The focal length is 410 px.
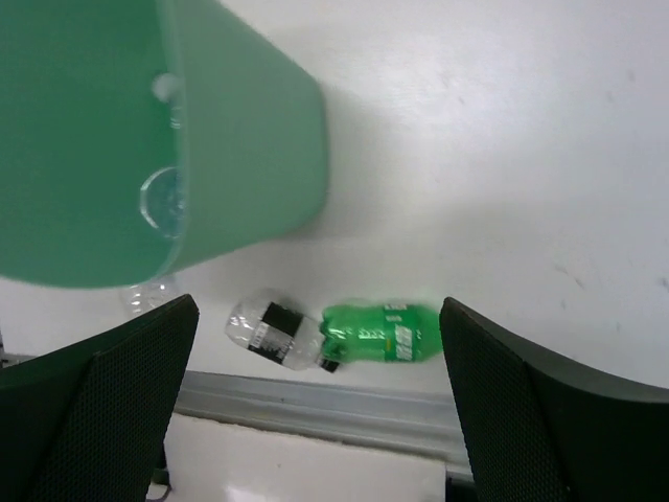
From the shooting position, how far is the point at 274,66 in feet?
1.07

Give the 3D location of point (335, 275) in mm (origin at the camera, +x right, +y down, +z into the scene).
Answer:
(0, 21, 479)

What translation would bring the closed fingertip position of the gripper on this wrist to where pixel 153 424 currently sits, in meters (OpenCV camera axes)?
(-0.045, 0.031, -0.034)

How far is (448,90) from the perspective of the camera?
1.328 feet

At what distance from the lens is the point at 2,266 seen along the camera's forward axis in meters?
0.29

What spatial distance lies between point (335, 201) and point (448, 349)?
1.121ft

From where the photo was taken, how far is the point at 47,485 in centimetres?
7.5

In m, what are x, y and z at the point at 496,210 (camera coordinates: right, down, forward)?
(0.161, -0.047, 0.409)

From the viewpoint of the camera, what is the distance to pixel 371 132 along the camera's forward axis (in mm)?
437

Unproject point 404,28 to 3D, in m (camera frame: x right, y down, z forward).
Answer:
(0.070, -0.230, 0.409)

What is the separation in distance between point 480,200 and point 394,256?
0.350 feet

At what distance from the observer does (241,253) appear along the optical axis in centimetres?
51.6

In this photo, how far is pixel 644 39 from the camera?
1.139 ft

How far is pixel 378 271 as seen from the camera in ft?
1.51

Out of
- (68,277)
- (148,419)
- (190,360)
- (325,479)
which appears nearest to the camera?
(148,419)

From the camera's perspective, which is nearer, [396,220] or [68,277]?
[68,277]

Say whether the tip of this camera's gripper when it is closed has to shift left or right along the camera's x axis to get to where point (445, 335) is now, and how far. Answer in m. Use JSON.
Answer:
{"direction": "right", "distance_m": 0.045}

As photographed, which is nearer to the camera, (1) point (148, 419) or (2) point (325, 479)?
(1) point (148, 419)

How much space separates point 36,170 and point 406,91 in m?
0.35

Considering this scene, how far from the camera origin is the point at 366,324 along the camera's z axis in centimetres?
41.9

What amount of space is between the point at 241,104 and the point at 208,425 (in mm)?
469

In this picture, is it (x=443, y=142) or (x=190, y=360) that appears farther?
(x=190, y=360)

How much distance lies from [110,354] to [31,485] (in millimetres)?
28

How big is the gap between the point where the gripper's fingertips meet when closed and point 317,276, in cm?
33.8

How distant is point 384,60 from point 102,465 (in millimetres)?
427

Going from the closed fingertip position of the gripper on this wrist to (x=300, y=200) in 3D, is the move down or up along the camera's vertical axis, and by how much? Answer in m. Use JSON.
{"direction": "up", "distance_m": 0.071}

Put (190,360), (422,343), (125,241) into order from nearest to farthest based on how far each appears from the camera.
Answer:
(125,241) → (422,343) → (190,360)
